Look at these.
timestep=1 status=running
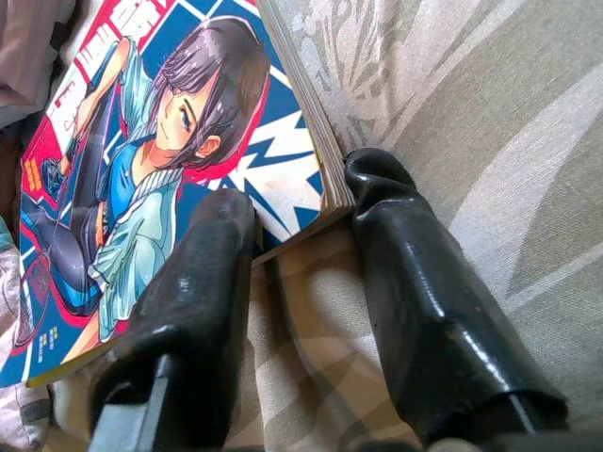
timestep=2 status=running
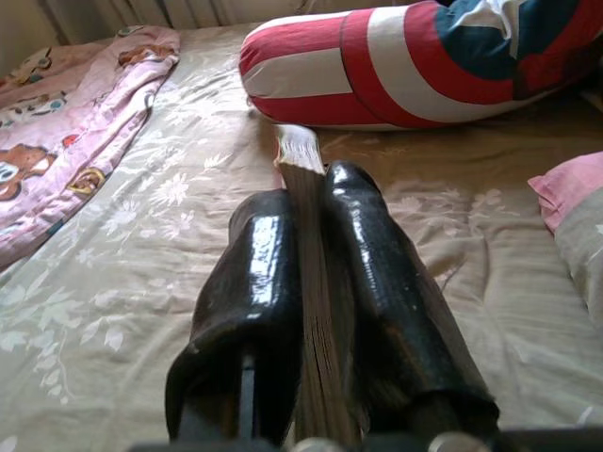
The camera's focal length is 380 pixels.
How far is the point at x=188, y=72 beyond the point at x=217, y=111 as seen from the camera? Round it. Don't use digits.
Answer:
Twenty-one centimetres.
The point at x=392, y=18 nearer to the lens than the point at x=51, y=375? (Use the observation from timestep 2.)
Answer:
No.
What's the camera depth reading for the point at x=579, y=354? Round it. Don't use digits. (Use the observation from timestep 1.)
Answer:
Seven centimetres.
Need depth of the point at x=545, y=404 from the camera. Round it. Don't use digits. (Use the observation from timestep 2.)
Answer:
Thirty-five centimetres.
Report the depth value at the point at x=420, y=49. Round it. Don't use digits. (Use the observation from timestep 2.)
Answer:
Fifty-nine centimetres.
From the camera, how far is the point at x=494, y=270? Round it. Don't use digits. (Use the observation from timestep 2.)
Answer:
Forty-eight centimetres.
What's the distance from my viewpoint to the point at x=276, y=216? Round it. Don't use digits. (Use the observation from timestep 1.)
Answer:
Ten centimetres.
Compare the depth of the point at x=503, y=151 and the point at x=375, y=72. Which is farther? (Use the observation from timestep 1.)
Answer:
The point at x=375, y=72.
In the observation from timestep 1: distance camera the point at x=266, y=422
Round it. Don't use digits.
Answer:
Ten centimetres.
